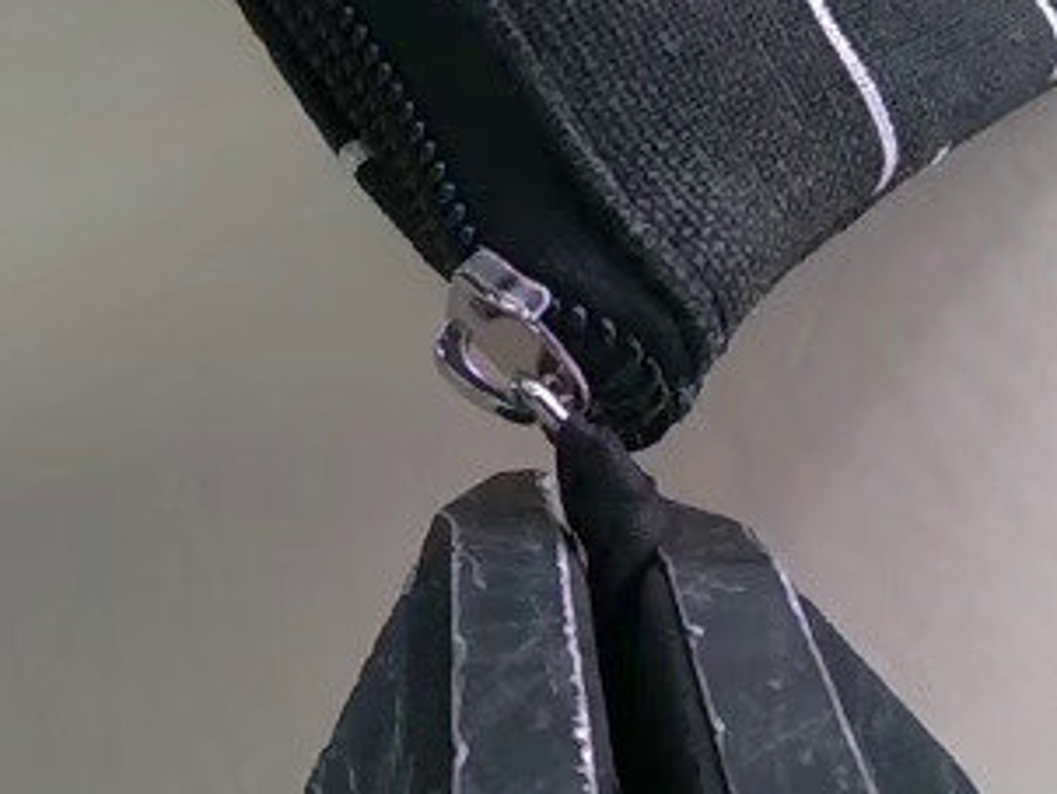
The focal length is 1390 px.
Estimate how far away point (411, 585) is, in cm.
8.1
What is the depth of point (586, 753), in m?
0.064
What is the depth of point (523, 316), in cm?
9.3
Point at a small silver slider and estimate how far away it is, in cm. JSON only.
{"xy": [505, 351], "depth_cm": 9.5}
